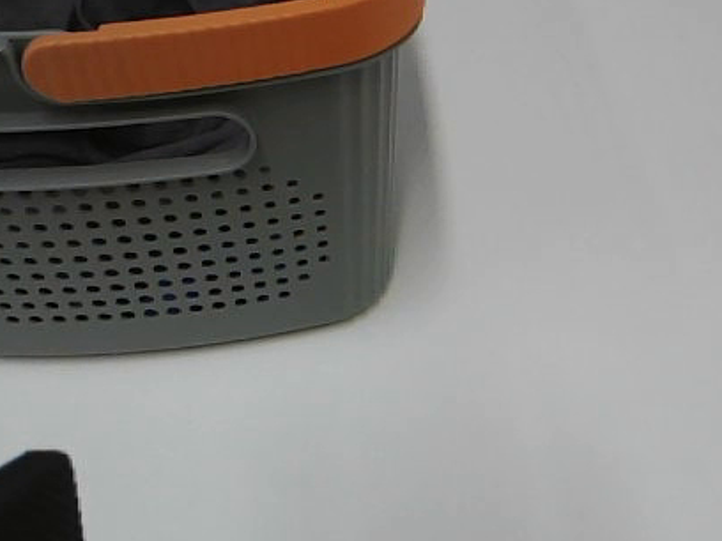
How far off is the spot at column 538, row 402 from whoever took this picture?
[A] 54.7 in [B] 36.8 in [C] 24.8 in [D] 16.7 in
D
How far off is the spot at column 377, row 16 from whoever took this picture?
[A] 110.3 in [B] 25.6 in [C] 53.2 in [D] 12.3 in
D
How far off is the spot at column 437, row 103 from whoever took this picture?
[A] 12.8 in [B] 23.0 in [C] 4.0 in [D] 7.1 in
B
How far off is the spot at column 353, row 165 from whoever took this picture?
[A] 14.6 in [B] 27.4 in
A
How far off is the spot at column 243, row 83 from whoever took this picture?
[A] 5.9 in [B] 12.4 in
B
